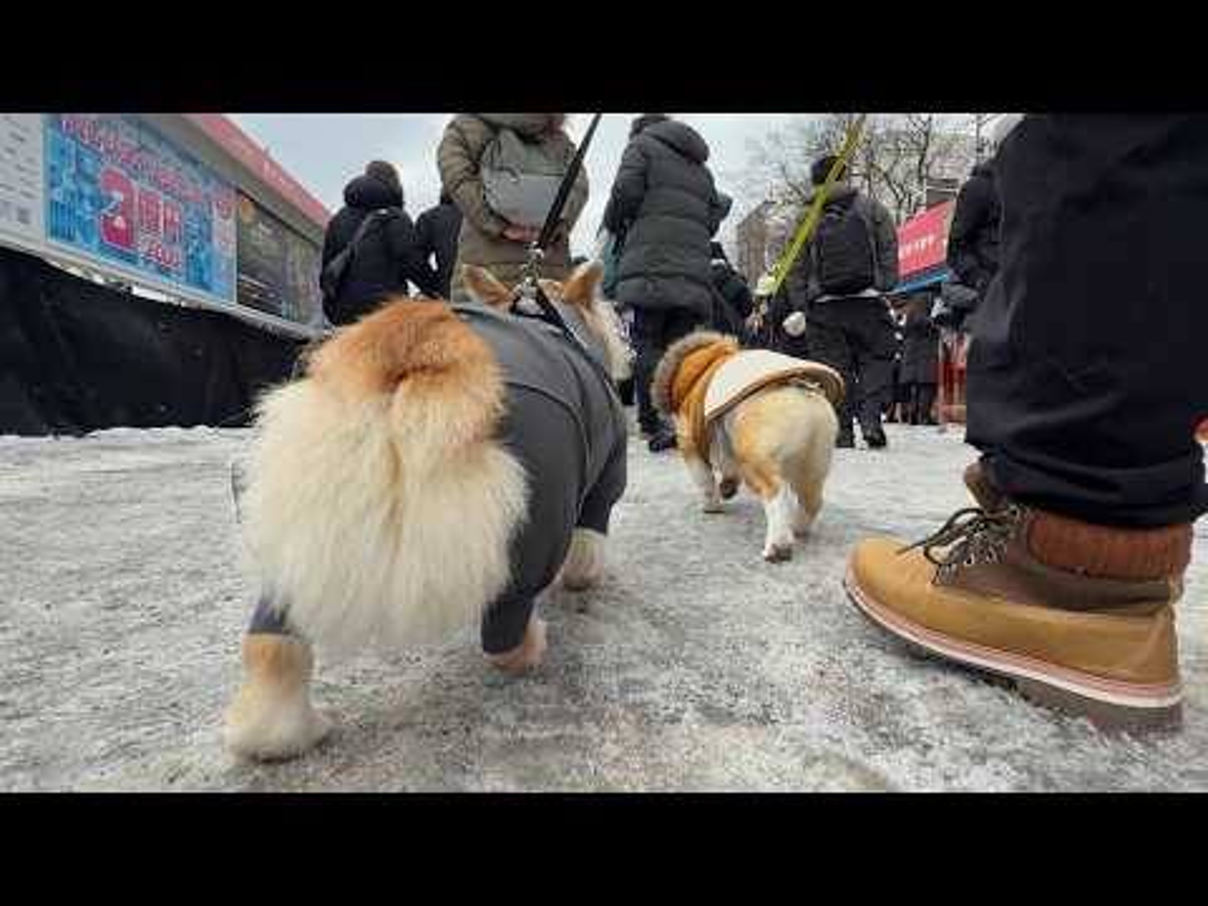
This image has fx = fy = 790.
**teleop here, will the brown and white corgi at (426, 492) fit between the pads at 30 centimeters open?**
yes

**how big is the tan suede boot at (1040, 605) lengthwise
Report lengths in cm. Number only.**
30

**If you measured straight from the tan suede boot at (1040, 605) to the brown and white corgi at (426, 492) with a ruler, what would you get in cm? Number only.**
55

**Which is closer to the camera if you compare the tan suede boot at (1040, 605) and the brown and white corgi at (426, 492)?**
brown and white corgi

